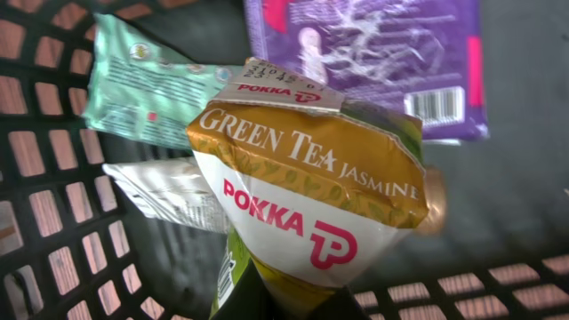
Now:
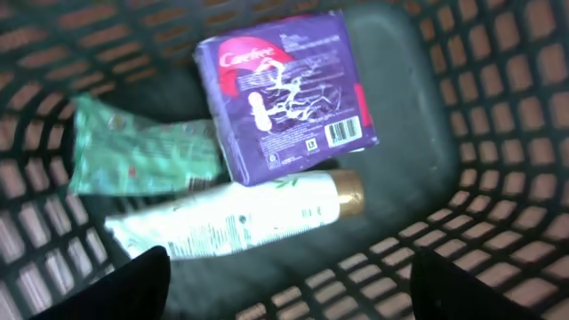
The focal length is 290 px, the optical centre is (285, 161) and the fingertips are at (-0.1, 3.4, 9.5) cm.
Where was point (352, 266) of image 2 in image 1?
[406, 299]
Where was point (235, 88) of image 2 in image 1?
[283, 18]
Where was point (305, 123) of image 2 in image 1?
[376, 84]
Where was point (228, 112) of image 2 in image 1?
[268, 51]
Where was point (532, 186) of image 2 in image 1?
out of view
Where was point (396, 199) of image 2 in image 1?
[495, 222]
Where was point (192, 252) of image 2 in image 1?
[202, 222]
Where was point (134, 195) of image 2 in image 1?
[152, 143]
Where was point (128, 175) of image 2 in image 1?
[147, 118]
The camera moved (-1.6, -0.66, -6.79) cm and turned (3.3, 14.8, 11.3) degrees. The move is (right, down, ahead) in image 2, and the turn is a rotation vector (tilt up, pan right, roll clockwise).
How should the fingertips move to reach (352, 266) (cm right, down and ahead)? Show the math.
Same point in image 1: (406, 299)
Lens distortion: small
With the camera's turn undone = (406, 299) rotated by (-3.3, -14.8, -11.3) degrees = (352, 290)
Disparity in y = 290 − 266 = 24 px
Pixels from centre = 290 − 161 = 129 px
Depth = (focal length × move down − pixels from centre × move ahead) ÷ disparity = (290 × (-0.66) − 129 × (-6.79)) ÷ 24 = (-191.4 − (-875.91)) ÷ 24 = 684.51 ÷ 24 = 28.5 cm
Right of the camera = (x − centre x) × depth ÷ focal length = (352 − 285) × 28.5 ÷ 290 = 6.6 cm
Down from the camera = (y − centre y) × depth ÷ focal length = (266 − 161) × 28.5 ÷ 290 = 10.3 cm
Offset = (right, down, depth) − fingertips = (6.6, 10.3, 28.5) − (-0.1, 3.4, 9.5) = (6.7, 6.9, 19.0) cm
Between the fingers? no
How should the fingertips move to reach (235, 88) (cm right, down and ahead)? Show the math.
Same point in image 1: (283, 18)
Lens distortion: small
With the camera's turn undone = (283, 18) rotated by (-3.3, -14.8, -11.3) degrees = (180, 43)
Disparity in x = 180 − 235 = -55 px
Pixels from centre = 180 − 285 = -105 px
Depth = (focal length × move right − pixels from centre × move ahead) ÷ disparity = (290 × (-1.6) − (-105) × (-6.79)) ÷ (-55) = (-464 − 712.95) ÷ (-55) = -1176.95 ÷ (-55) = 21.4 cm
Right of the camera = (x − centre x) × depth ÷ focal length = (235 − 285) × 21.4 ÷ 290 = -3.7 cm
Down from the camera = (y − centre y) × depth ÷ focal length = (88 − 161) × 21.4 ÷ 290 = -5.4 cm
Offset = (right, down, depth) − fingertips = (-3.7, -5.4, 21.4) − (-0.1, 3.4, 9.5) = (-3.6, -8.8, 11.9) cm
Between the fingers? no
